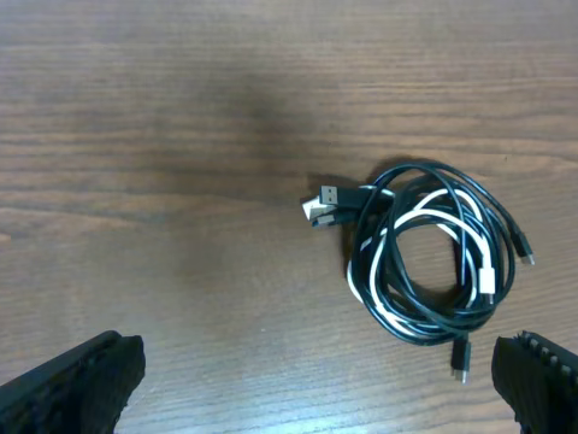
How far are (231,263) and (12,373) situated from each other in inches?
5.54

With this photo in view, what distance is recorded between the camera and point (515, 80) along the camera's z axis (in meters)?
0.335

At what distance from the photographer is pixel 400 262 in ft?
0.790

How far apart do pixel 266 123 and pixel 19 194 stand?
0.171m

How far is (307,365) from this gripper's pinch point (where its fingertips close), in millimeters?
176

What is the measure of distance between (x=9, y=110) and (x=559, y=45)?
46.4 cm

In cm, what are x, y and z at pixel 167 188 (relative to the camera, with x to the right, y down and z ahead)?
(-8.3, -2.0, 28.0)

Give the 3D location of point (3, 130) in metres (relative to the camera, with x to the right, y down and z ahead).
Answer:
(-0.192, -0.058, 0.279)

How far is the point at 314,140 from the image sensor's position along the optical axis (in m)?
0.300

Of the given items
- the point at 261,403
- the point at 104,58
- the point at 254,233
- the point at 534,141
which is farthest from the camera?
the point at 534,141

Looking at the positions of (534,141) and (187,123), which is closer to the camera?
(187,123)

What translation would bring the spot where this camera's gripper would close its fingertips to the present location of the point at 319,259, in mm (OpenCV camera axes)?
(15, -4, 183)

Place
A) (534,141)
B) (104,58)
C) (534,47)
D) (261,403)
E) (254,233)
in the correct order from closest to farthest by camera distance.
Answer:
1. (261,403)
2. (254,233)
3. (104,58)
4. (534,141)
5. (534,47)

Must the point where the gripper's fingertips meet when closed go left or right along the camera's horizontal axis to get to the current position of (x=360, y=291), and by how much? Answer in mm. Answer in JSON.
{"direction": "right", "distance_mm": 40}

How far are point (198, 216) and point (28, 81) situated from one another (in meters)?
0.154

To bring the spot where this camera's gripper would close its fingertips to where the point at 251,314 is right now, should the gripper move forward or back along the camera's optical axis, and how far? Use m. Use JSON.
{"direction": "forward", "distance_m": 0.169}

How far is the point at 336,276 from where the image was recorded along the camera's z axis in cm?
27.6

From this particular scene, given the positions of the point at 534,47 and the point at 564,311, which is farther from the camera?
the point at 534,47

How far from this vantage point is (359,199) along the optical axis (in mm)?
269

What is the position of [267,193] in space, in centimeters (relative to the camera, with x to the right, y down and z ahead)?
(-1.5, -1.7, 28.6)

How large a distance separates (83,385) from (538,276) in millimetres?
319

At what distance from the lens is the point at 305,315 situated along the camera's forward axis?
0.876 feet

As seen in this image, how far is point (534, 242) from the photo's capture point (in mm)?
297

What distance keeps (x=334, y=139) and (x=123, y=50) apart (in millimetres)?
172

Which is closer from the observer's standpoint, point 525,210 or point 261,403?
point 261,403

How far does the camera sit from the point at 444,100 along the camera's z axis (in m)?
0.322

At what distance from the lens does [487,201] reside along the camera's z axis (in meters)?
0.300
